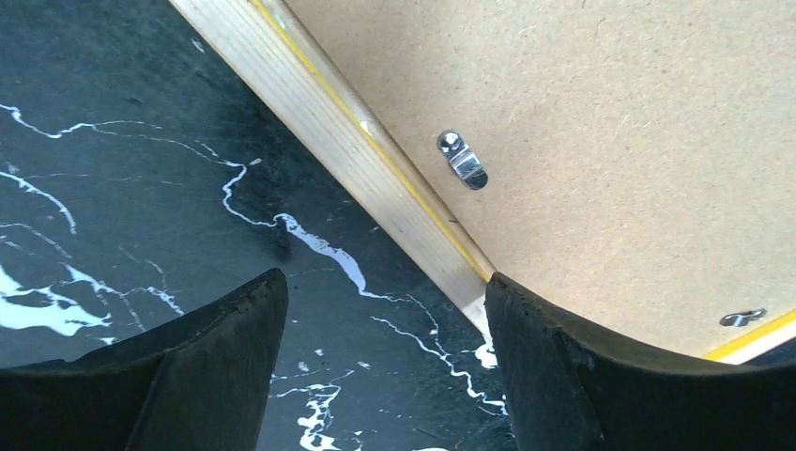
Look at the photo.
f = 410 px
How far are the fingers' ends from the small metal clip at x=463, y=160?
~5.1 cm
